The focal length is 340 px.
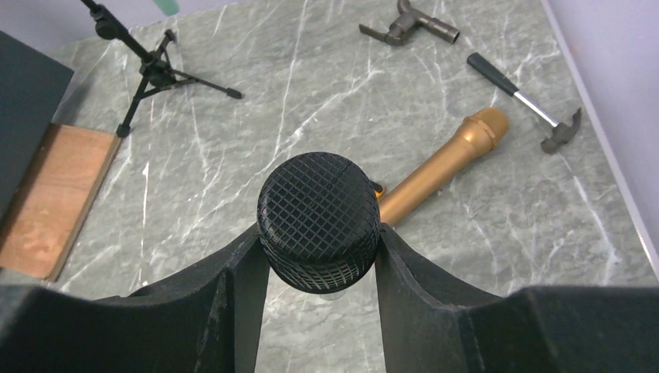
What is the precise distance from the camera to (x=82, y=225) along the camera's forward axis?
480 mm

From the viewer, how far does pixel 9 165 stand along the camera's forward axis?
475 mm

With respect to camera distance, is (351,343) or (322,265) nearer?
(322,265)

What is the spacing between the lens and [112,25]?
39.5 centimetres

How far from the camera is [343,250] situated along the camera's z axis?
9.6cm

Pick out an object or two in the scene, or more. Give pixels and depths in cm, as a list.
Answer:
- mic (319,202): 10.0 cm

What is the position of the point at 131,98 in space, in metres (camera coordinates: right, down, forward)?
(-0.330, -0.140, 0.542)

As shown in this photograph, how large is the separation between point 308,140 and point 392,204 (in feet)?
0.501

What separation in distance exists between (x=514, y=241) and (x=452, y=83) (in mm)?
220

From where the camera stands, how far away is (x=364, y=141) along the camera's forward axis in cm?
45.1

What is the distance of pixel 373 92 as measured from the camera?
0.473 metres

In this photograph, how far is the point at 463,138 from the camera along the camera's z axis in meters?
0.389

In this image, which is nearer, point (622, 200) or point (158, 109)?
point (622, 200)

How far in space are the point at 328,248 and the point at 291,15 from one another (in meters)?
0.538

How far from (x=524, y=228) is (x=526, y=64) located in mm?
225

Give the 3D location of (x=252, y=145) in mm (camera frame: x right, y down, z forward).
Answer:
(-117, -56, 477)

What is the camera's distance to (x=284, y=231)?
0.314 feet

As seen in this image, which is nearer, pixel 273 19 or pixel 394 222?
pixel 394 222
